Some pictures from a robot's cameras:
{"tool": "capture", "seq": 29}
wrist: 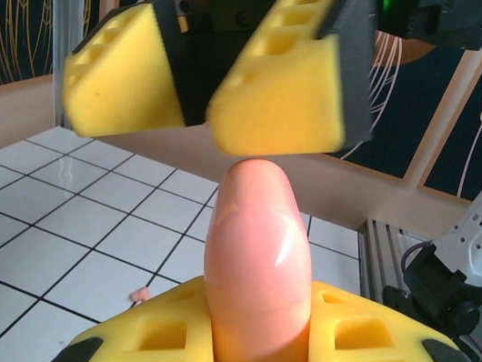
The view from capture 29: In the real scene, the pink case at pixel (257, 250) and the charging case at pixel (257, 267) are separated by 0.3 cm, point to point.
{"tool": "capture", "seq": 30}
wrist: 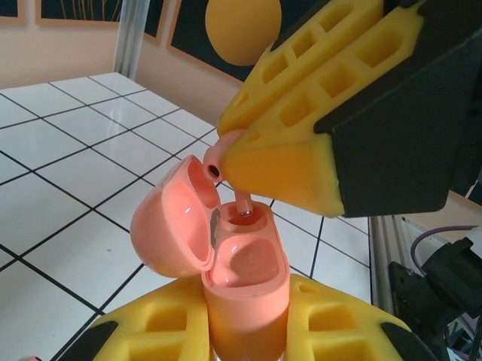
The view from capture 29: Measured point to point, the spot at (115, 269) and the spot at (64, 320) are 9.7 cm apart.
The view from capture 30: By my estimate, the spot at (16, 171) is 38.3 cm from the camera.
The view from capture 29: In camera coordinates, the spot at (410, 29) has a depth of 20.7 cm.
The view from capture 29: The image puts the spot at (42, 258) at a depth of 48.9 cm.
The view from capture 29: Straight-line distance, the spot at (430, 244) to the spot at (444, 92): 34.0 cm.
